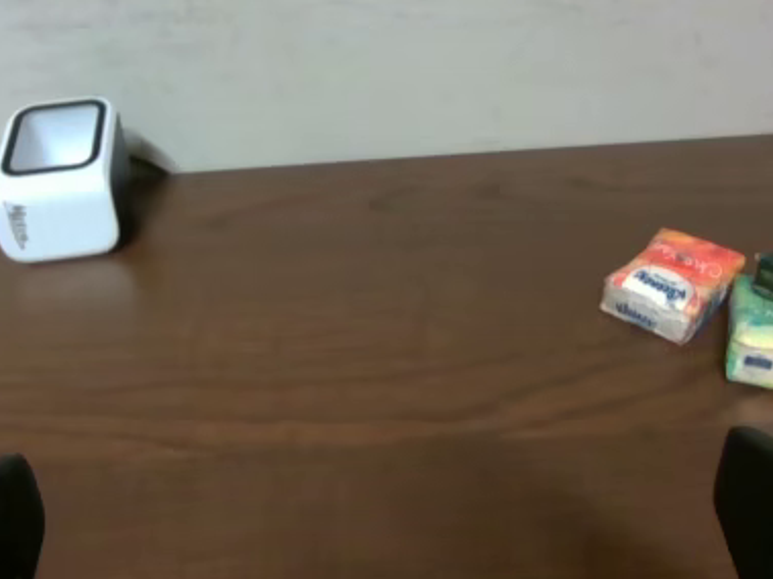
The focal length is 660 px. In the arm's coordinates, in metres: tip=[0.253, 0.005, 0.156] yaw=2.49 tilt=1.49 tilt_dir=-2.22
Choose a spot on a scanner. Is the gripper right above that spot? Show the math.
Scanner: pixel (60, 178)
Where the gripper would land: below the image
Gap right in the image ≈ -0.216 m
Gap up in the image ≈ 0.356 m
Image right, in the arm's axes = (cos(yaw), sin(yaw)) = (cos(2.49), sin(2.49)) = (-0.795, 0.606)
Image up, in the arm's axes = (-sin(yaw), cos(yaw)) = (-0.606, -0.795)
Move = gap right × image right + gap up × image up = -0.216 × (-0.795, 0.606) + 0.356 × (-0.606, -0.795) = (-0.044, -0.414) m
Target = tip + move = (0.253, 0.005) + (-0.044, -0.414) = (0.209, -0.409) m
Distance to move = √((-0.044)² + (-0.414)²) = 0.416 m
Lined up (within 0.02 m)? 0.416 ≥ 0.02, so no
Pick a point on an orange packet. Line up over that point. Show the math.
Orange packet: pixel (672, 282)
Where the gripper would land: below the image
Gap right in the image ≈ 0.160 m
Gap up in the image ≈ 0.247 m
Image right, in the arm's axes = (cos(yaw), sin(yaw)) = (cos(2.49), sin(2.49)) = (-0.795, 0.606)
Image up, in the arm's axes = (-sin(yaw), cos(yaw)) = (-0.606, -0.795)
Move = gap right × image right + gap up × image up = 0.160 × (-0.795, 0.606) + 0.247 × (-0.606, -0.795) = (-0.277, -0.099) m
Target = tip + move = (0.253, 0.005) + (-0.277, -0.099) = (-0.024, -0.094) m
Distance to move = √((-0.277)² + (-0.099)²) = 0.294 m
Already lined up (within 0.02 m)? 0.294 ≥ 0.02, so no
